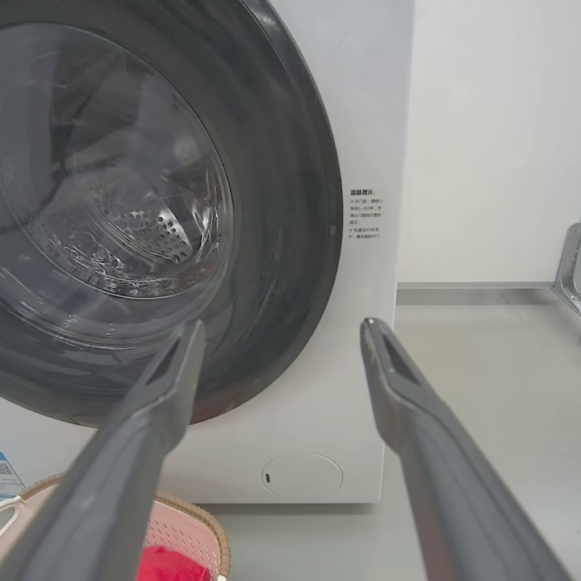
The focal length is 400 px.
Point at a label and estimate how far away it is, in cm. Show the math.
Location: (365, 198)
Endpoints: (363, 240), (367, 189)
Apparent size = √((367 - 363)² + (240 - 189)²) = 51 px
True size ≈ 4.7 cm
Depth = focal length × true size / apparent size = 400 × 4.7 / 51 = 36.9 cm
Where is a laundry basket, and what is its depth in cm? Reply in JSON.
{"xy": [186, 529], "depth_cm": 48.7}
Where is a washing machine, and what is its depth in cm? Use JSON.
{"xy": [96, 170], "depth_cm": 40.3}
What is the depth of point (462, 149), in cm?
87.0
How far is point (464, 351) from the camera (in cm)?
92.7
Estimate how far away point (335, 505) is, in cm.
61.1
